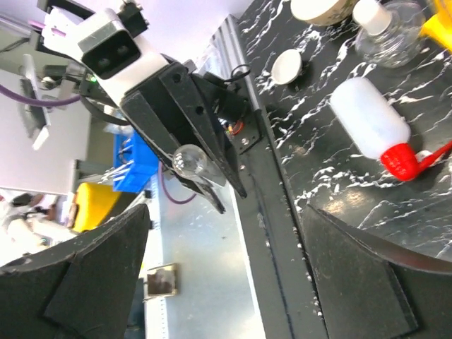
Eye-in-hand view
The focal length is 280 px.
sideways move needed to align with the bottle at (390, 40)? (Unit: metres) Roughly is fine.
Right 0.20 metres
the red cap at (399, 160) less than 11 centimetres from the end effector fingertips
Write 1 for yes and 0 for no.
0
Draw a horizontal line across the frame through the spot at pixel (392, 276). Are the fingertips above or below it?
Above
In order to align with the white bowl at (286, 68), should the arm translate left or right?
Right
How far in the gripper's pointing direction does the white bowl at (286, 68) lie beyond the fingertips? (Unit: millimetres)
395 millimetres
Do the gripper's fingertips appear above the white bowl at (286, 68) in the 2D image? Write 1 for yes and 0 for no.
0
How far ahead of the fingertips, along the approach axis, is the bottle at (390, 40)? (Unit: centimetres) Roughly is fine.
25 centimetres
